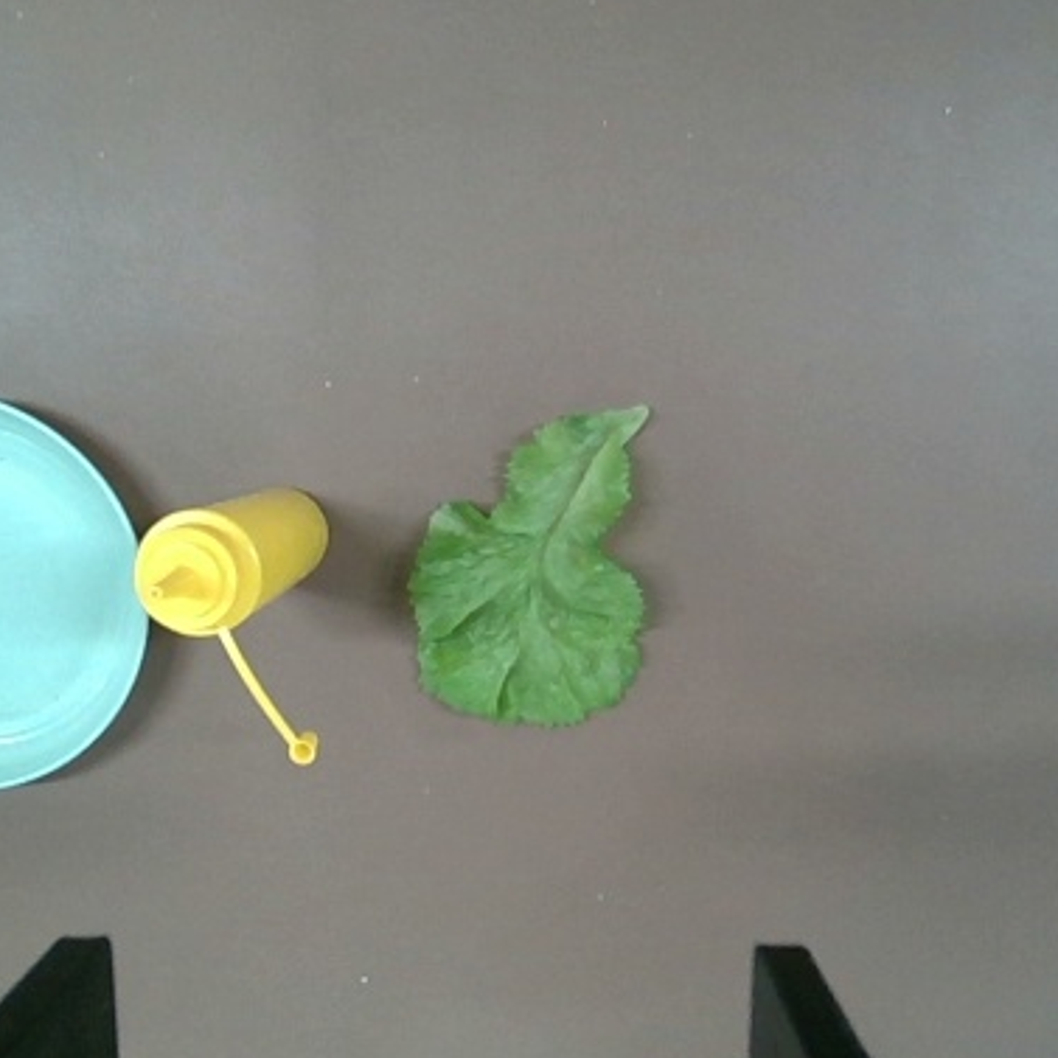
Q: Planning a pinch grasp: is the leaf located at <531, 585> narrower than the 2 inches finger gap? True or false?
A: false
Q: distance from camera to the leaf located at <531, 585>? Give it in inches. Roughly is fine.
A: about 21 inches
